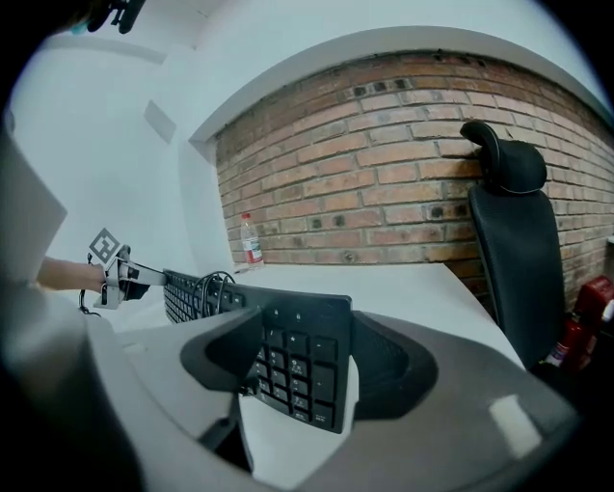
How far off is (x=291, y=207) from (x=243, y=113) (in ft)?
1.68

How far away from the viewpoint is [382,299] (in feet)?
0.85

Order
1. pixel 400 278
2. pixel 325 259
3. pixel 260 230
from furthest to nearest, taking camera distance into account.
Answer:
1. pixel 260 230
2. pixel 325 259
3. pixel 400 278

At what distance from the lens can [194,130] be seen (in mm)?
447

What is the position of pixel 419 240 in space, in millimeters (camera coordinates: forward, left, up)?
(353, -318, 13)

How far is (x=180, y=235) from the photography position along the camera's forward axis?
1.726 feet

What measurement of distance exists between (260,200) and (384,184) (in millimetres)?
446

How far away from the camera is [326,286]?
0.36m

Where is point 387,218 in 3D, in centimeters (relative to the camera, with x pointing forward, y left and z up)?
(38.0, -22.7, 7.7)

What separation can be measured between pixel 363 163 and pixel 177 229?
758 mm

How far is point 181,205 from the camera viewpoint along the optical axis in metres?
0.51

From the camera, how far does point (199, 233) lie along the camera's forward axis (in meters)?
0.59

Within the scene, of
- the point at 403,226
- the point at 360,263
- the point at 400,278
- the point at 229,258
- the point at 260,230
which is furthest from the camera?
the point at 229,258

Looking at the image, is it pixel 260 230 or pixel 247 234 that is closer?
pixel 247 234

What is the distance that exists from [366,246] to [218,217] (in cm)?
69.0

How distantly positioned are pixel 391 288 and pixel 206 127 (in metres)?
0.90

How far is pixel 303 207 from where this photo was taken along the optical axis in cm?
48.6

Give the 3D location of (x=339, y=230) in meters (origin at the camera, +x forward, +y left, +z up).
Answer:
(0.450, -0.103, 0.050)

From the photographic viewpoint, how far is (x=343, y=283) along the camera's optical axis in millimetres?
356

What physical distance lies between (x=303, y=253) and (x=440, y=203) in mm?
457

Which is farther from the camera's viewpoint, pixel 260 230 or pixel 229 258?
pixel 229 258

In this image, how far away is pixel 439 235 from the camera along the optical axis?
0.33 metres
